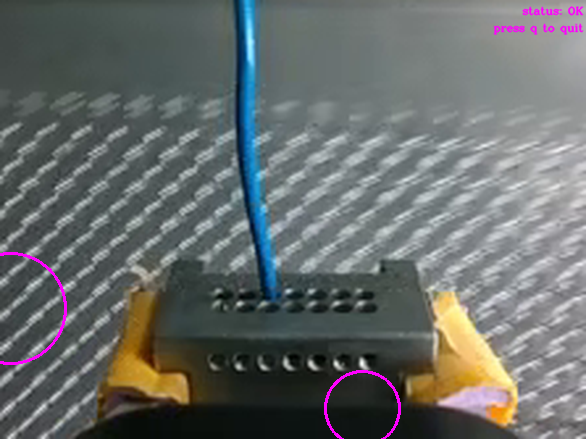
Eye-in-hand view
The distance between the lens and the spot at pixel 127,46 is 41.7 centimeters.
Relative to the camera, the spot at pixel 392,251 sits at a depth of 43.9 centimeters.
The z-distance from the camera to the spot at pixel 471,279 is 44.0 centimeters.
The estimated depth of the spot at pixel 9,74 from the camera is 42.7 centimeters.
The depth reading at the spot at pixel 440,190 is 42.6 centimeters.
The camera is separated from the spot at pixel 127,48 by 41.7 centimeters.
